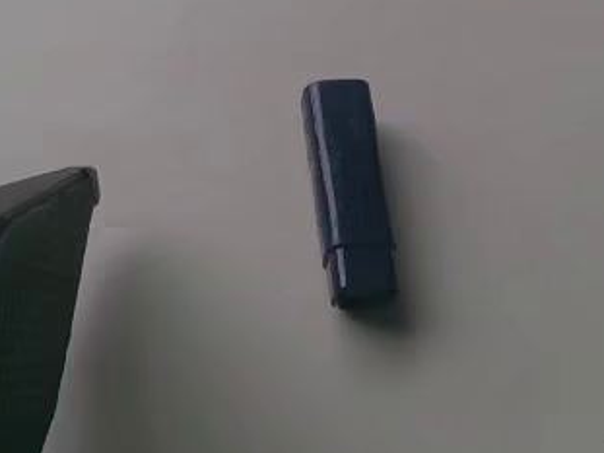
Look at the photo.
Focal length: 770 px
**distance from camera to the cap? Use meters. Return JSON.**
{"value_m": 0.106}

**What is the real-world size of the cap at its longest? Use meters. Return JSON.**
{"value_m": 0.033}

